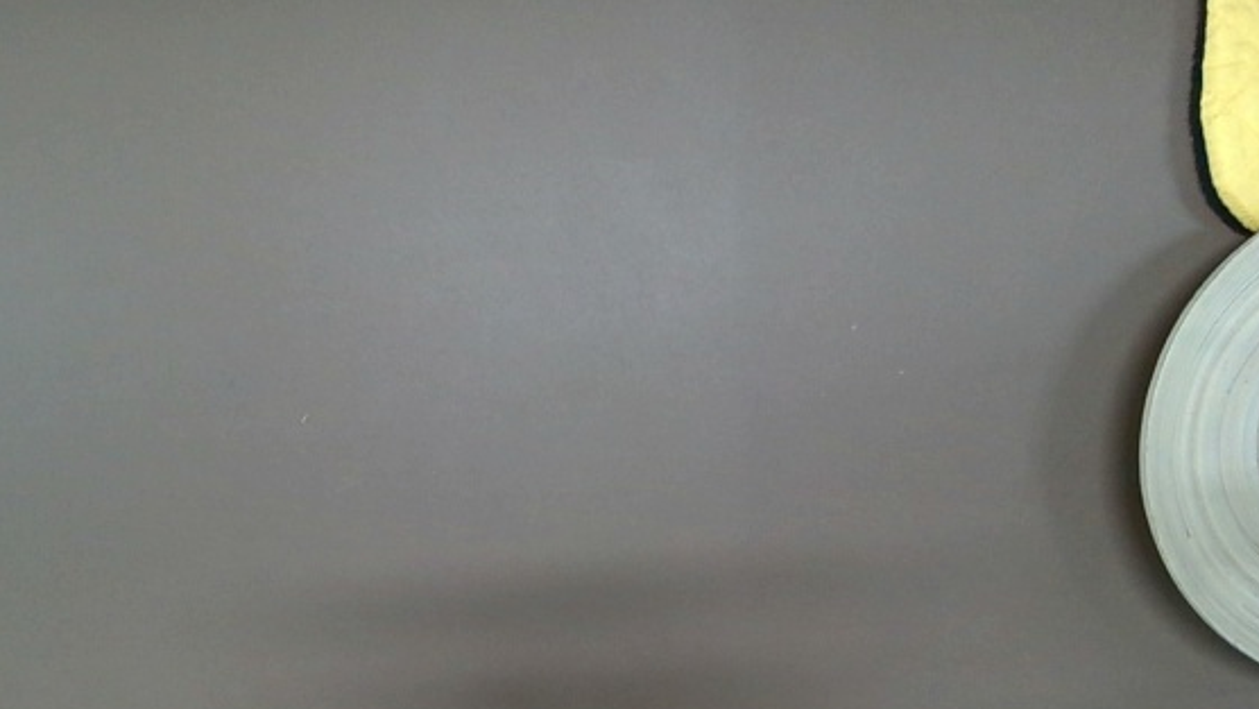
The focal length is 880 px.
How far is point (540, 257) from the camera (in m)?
0.529
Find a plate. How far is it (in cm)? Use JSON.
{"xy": [1223, 402], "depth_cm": 50.5}
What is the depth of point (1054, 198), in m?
0.520
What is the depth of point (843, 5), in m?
0.513
